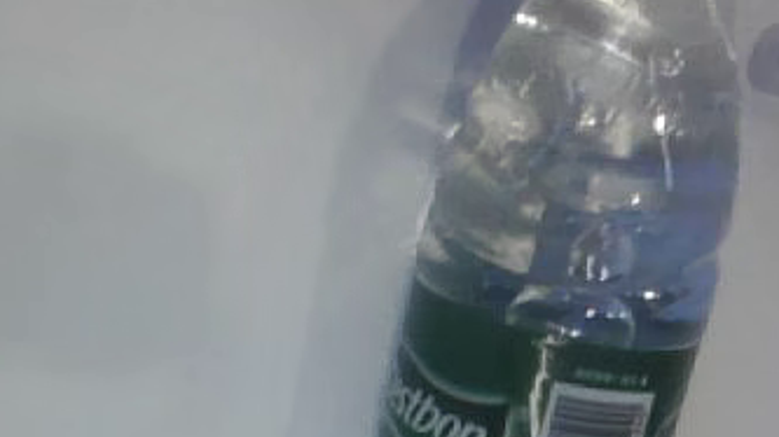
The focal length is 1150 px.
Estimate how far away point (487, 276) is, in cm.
22.1
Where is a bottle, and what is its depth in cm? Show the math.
Position in the image: (562, 286)
Opposite edges: (427, 220), (713, 289)
Size in the image = √((713 - 427)² + (289 - 220)²) = 294 px
Real size ≈ 5.8 cm
Distance = focal length × real size / size in the image = 1150 × 5.8 / 294 = 22.7 cm
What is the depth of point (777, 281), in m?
0.264
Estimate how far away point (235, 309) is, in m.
0.283
